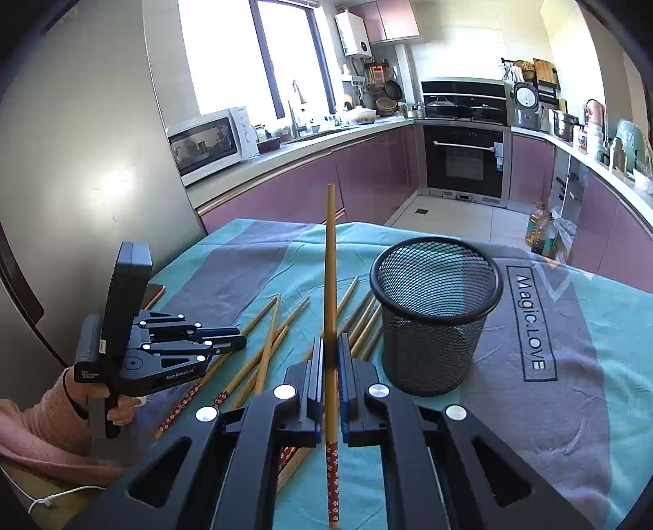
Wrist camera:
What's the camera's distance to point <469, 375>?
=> 18.1 centimetres.
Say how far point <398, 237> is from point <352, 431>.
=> 31.9 centimetres.
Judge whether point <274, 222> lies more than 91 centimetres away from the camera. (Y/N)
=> N.
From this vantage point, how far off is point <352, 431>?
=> 6.4 centimetres.
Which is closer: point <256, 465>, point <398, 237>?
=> Point <256, 465>.
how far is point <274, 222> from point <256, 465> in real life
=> 50.9 centimetres.
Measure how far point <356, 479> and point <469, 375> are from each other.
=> 12.6 centimetres.
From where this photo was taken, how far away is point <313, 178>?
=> 102.8 centimetres.
